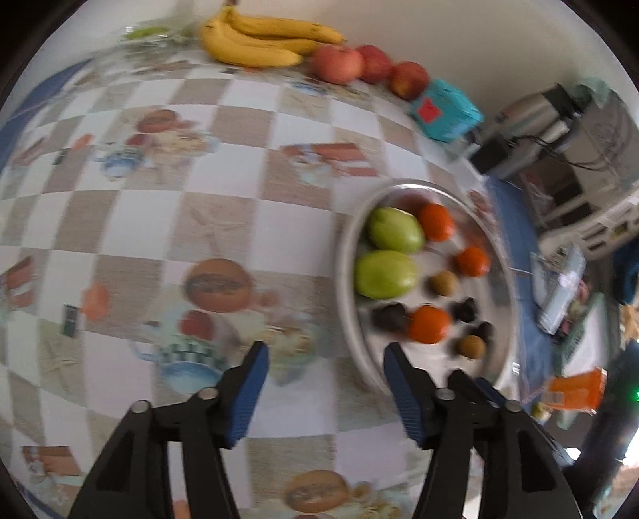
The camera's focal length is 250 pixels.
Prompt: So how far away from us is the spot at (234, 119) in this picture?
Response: Around 8.0 inches.

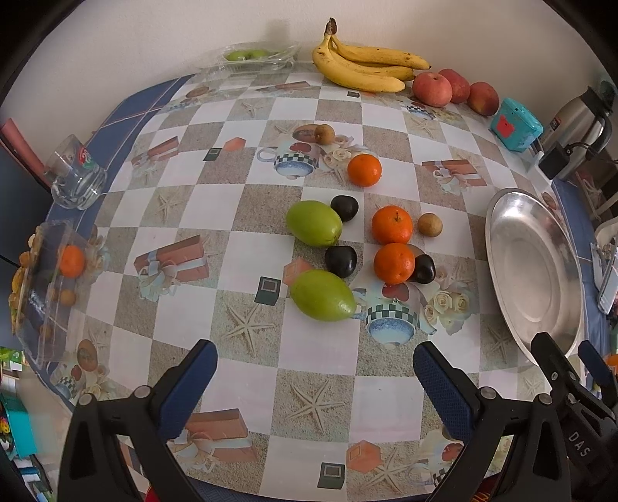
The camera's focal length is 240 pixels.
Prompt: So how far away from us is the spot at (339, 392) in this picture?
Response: Around 7.1 inches.

